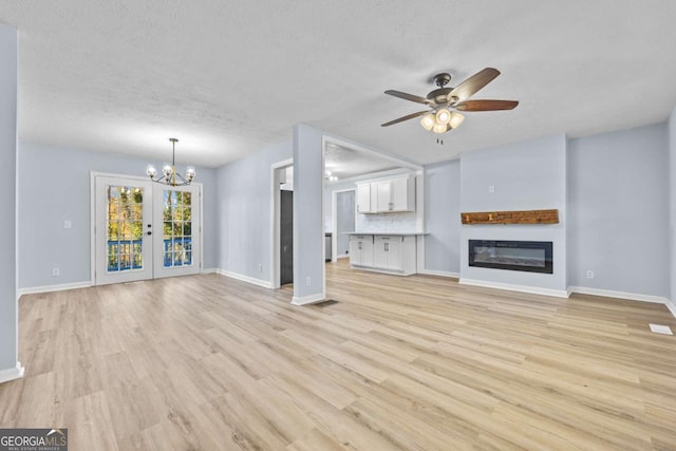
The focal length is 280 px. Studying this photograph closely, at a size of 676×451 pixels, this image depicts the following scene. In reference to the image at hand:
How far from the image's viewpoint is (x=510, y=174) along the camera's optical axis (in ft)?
15.8

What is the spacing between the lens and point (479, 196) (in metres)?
5.20

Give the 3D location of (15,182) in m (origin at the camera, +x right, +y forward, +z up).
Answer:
(-2.38, 2.06, 0.32)

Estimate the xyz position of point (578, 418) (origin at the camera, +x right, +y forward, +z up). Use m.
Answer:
(1.37, 1.59, -1.10)

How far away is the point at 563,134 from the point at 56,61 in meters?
6.18

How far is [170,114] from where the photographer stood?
3562mm

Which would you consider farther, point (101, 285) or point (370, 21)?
point (101, 285)

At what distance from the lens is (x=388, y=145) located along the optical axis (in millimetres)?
4941

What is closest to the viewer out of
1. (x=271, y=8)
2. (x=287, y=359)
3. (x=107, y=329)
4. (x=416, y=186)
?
(x=271, y=8)

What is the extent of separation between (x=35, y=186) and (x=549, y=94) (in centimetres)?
761

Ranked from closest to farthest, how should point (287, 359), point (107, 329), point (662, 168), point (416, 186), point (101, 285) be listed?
1. point (287, 359)
2. point (107, 329)
3. point (662, 168)
4. point (101, 285)
5. point (416, 186)

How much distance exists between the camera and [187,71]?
8.48ft

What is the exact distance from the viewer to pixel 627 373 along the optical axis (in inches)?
81.7

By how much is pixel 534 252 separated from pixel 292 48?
468 cm

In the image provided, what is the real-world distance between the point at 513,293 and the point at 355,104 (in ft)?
12.6

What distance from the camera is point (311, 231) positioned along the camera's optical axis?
13.4 feet

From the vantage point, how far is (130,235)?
5.61 meters

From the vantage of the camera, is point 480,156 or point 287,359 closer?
point 287,359

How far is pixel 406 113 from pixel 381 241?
359 cm

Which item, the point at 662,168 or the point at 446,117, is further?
the point at 662,168

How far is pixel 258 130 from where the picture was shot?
419cm

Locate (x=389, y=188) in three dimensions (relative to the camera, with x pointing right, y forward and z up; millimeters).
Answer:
(1241, 6773, 895)

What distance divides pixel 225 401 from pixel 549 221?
4903mm
